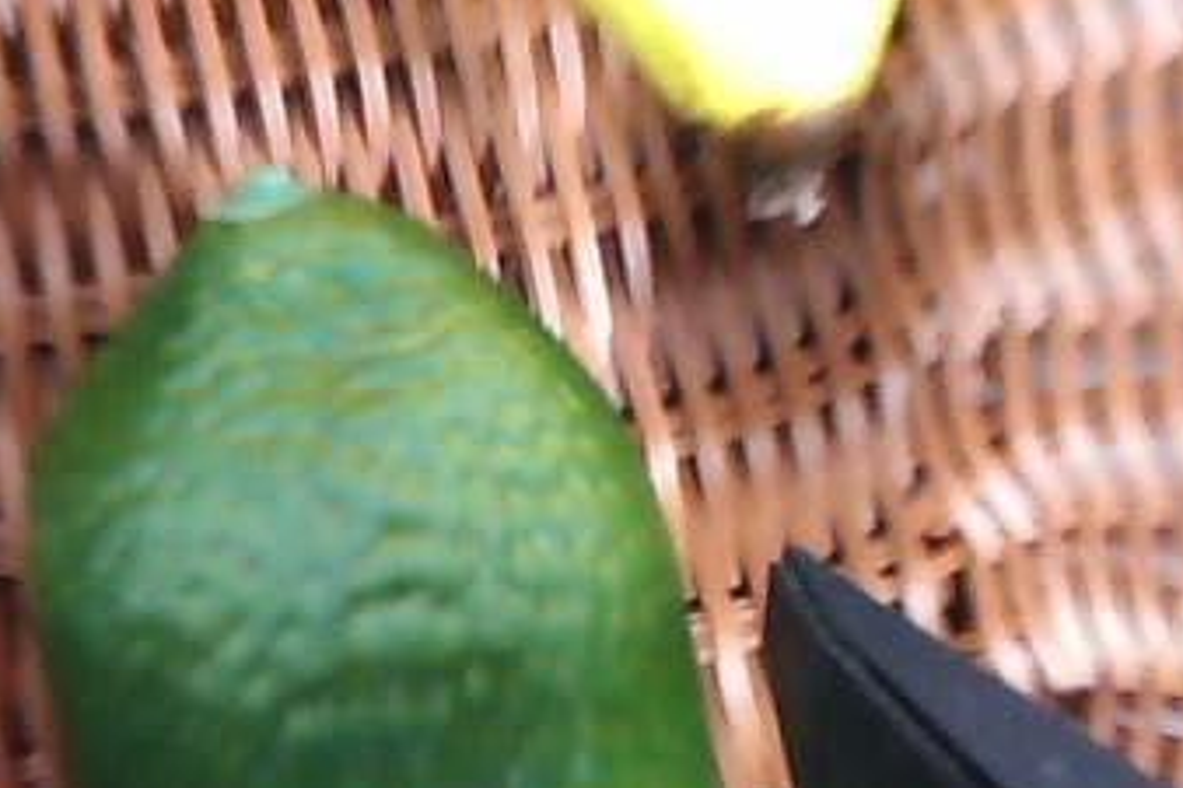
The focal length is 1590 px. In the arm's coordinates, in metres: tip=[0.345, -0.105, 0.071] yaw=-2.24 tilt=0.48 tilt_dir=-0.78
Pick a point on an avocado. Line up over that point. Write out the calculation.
Avocado: pixel (369, 681)
Where the gripper would land: (371, 604)
Error right in the picture ≈ -0.002 m
Error up in the picture ≈ -0.003 m
Picture right, in the arm's axes = (cos(yaw), sin(yaw)) = (cos(-2.24), sin(-2.24)) = (-0.620, -0.784)
Picture up, in the arm's axes = (-sin(yaw), cos(yaw)) = (0.784, -0.620)
Move = error right · picture right + error up · picture up = -0.002 · (-0.620, -0.784) + (-0.003) · (0.784, -0.620) = (-0.001, 0.003) m
Target = tip + move = (0.345, -0.105) + (-0.001, 0.003) = (0.344, -0.102) m
Distance to move = √((-0.001)² + 0.003²) = 0.003 m
Lined up already (within 0.02 m)? 0.003 < 0.02, so yes
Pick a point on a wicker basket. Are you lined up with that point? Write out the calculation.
Wicker basket: pixel (1174, 260)
Where the gripper would land: (371, 604)
Error right in the picture ≈ 0.070 m
Error up in the picture ≈ 0.027 m
Picture right, in the arm's axes = (cos(yaw), sin(yaw)) = (cos(-2.24), sin(-2.24)) = (-0.620, -0.784)
Picture up, in the arm's axes = (-sin(yaw), cos(yaw)) = (0.784, -0.620)
Move = error right · picture right + error up · picture up = 0.070 · (-0.620, -0.784) + 0.027 · (0.784, -0.620) = (-0.022, -0.072) m
Target = tip + move = (0.345, -0.105) + (-0.022, -0.072) = (0.323, -0.177) m
Distance to move = √((-0.022)² + (-0.072)²) = 0.075 m
Lined up (within 0.02 m)? 0.075 ≥ 0.02, so no
